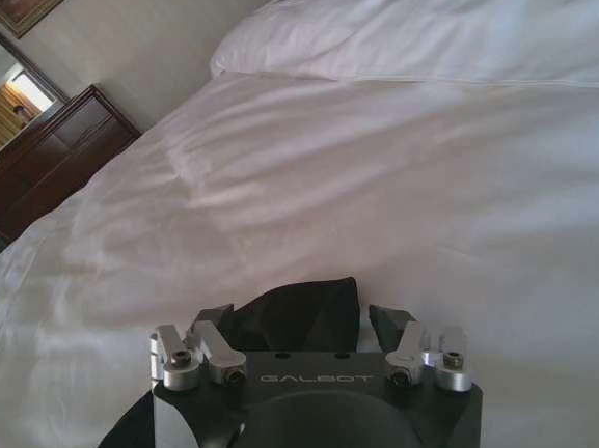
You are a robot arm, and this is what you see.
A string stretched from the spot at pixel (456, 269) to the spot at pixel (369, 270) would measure 5.6 cm.
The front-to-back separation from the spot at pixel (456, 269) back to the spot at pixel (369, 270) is 4.1 cm.
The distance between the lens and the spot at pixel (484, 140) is 27.1 cm.
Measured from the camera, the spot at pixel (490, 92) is 31.5 cm away.
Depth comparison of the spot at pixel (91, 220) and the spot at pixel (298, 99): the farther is the spot at pixel (91, 220).
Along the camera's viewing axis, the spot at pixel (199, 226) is 48.6 cm out.
